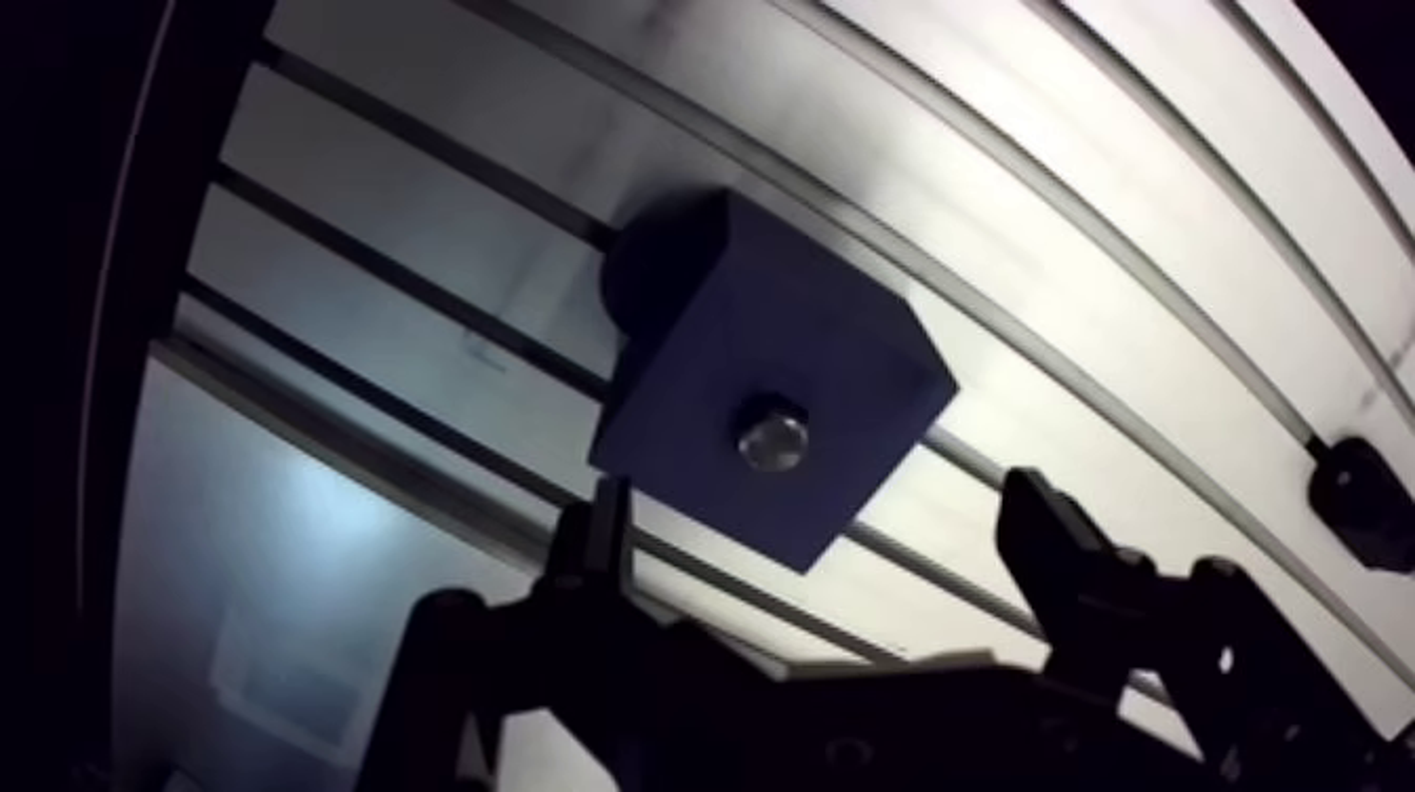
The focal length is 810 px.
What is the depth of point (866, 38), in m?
0.239
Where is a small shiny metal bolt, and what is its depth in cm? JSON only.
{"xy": [773, 441], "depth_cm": 20.9}
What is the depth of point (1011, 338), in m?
0.283
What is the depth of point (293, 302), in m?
0.283
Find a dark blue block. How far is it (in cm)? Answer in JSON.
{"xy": [759, 325], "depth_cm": 20.4}
